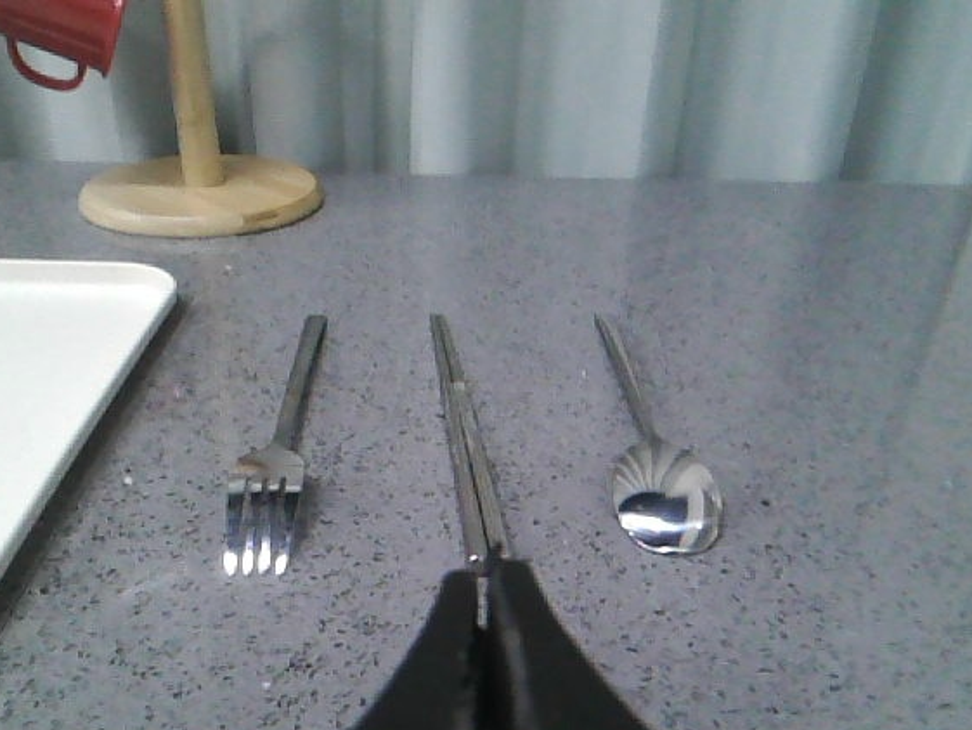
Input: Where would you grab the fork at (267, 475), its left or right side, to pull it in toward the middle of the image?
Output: right
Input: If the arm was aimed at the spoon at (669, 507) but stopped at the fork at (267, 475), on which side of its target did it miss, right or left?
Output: left
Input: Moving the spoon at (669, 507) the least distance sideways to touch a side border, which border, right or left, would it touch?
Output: right
